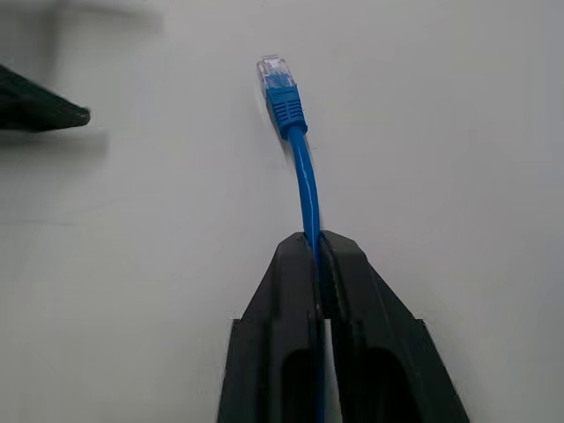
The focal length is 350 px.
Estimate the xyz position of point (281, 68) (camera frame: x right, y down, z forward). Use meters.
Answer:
(0.002, -0.057, 0.136)

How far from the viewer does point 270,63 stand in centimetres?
13.8

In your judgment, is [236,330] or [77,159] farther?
[77,159]

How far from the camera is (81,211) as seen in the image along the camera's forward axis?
0.378 feet

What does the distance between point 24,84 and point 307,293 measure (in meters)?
0.11

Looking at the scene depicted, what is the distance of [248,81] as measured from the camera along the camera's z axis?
148mm

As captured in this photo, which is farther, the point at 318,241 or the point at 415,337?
the point at 318,241

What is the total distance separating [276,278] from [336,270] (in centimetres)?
1.3

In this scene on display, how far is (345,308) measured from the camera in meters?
0.07

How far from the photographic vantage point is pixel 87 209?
11.6 centimetres

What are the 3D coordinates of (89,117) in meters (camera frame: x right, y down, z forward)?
(-0.067, -0.034, 0.122)

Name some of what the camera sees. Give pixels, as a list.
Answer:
- blue cable (303, 189)

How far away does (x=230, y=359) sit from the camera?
0.06 meters

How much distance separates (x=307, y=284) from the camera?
7.3 cm

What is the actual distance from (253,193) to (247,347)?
6.6 cm

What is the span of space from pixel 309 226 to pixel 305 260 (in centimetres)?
2.0

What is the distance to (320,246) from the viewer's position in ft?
0.30
